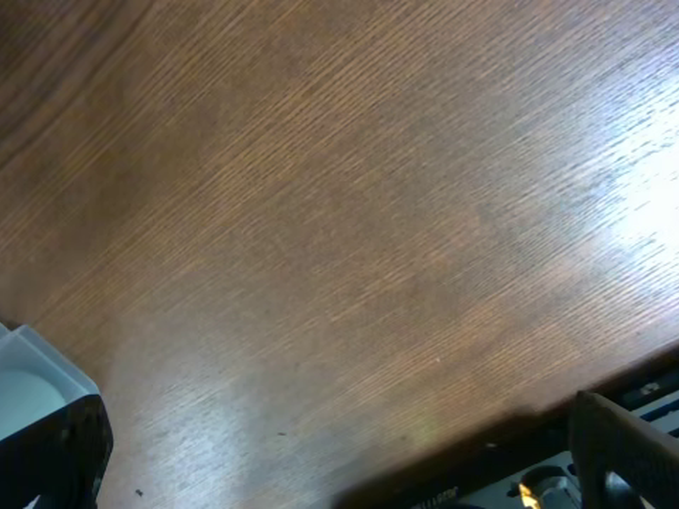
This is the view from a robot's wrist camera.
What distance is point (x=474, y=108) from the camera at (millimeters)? 219
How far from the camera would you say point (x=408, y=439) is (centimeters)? 30.5
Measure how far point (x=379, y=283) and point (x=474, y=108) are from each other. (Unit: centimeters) 10.4
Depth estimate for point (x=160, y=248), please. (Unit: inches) 10.2
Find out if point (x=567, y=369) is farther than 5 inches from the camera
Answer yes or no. Yes
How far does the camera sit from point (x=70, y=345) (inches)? 11.5
